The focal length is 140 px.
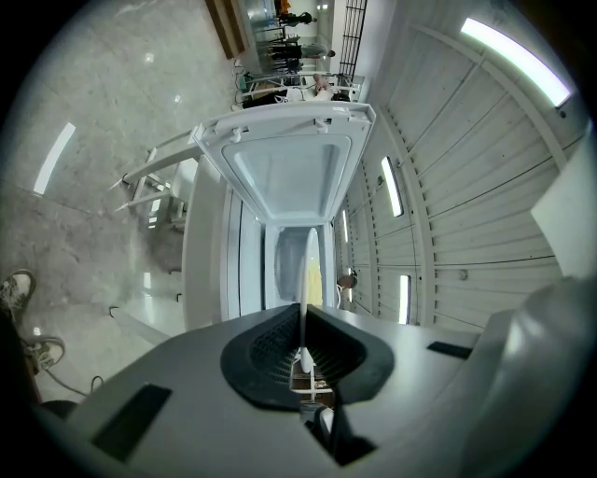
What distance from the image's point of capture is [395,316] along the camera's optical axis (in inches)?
90.93

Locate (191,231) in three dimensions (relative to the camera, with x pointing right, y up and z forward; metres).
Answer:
(-0.307, 0.014, 0.346)

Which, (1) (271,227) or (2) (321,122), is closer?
(2) (321,122)

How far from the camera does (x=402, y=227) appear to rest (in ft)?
7.349

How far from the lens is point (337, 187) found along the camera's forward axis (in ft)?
0.871

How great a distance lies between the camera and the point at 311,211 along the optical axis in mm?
386

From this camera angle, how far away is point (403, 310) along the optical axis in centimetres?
170.2

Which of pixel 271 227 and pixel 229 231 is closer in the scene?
pixel 229 231

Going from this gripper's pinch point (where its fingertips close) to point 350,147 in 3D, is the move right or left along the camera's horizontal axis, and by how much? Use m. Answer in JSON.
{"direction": "right", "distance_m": 0.063}

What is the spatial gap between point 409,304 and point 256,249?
7.771 feet

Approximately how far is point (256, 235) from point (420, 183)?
2.588 meters

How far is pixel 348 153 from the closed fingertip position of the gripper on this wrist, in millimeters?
200

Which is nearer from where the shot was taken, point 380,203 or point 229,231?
point 229,231

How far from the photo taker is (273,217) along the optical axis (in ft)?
1.357

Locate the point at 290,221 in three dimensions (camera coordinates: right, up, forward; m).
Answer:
(-0.026, 0.048, 0.436)

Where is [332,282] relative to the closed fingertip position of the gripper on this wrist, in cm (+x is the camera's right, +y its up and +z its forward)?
(9.6, -8.8, 30.9)

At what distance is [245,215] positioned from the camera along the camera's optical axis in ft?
1.145

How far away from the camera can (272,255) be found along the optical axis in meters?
0.445

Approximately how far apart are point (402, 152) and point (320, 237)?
266.0 centimetres

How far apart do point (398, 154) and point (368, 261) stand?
8.286 feet

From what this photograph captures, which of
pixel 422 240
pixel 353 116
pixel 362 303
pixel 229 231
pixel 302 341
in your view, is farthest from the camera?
pixel 362 303

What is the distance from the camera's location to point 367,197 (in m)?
3.426

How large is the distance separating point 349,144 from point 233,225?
0.264m

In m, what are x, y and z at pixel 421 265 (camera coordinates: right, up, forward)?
(1.774, -0.416, 1.646)

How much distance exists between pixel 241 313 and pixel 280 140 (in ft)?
1.153

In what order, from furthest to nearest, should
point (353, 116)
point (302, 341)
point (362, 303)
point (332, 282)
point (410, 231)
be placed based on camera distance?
point (362, 303) → point (410, 231) → point (332, 282) → point (353, 116) → point (302, 341)

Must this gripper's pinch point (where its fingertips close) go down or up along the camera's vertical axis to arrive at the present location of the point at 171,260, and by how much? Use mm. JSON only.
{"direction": "down", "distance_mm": 106}
